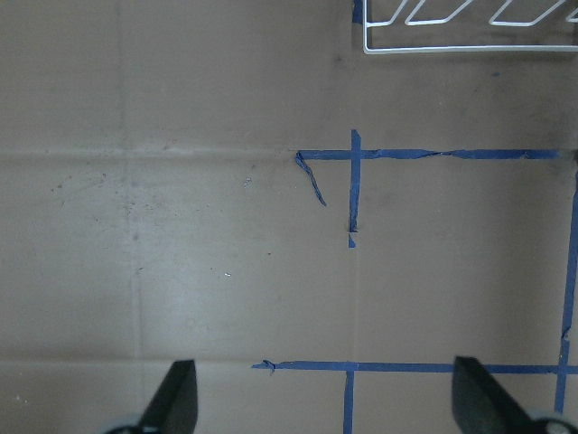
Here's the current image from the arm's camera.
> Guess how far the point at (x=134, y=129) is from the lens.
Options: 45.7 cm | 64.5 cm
45.7 cm
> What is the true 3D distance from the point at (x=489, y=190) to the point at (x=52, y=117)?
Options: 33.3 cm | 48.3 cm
48.3 cm
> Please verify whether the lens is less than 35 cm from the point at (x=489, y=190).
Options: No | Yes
No
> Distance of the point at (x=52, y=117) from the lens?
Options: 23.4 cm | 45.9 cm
45.9 cm
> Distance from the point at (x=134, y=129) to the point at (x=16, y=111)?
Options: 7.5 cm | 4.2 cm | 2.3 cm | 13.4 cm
13.4 cm
